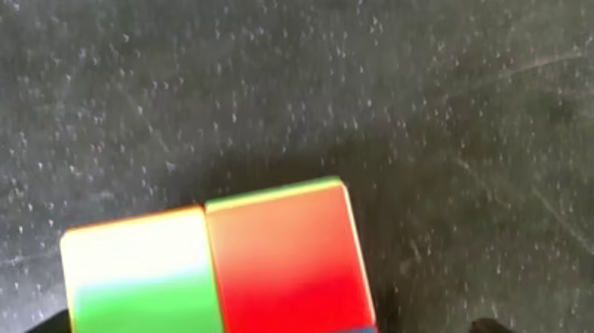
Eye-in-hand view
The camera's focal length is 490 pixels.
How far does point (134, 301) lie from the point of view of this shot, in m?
approx. 0.082 m
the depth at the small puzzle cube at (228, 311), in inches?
approx. 3.3 in
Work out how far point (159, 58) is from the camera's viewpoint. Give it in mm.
approx. 140 mm
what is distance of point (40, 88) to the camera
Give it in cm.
approx. 13.7 cm
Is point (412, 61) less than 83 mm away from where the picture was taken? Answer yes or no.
no
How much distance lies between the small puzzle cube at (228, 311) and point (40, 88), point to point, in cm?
approx. 9.5 cm
